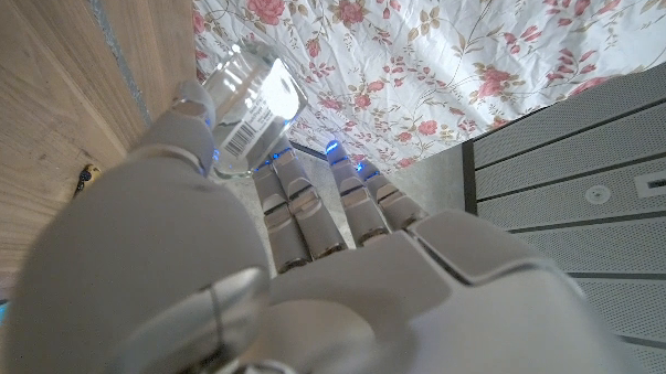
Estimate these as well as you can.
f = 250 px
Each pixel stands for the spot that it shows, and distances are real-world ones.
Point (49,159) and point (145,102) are 0.217 m apart.
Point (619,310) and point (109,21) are 1.715 m apart.
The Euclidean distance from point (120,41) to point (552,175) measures 1.679 m.
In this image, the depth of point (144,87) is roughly 0.411 m.
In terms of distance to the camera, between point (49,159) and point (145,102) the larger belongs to point (145,102).
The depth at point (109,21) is 0.281 m.
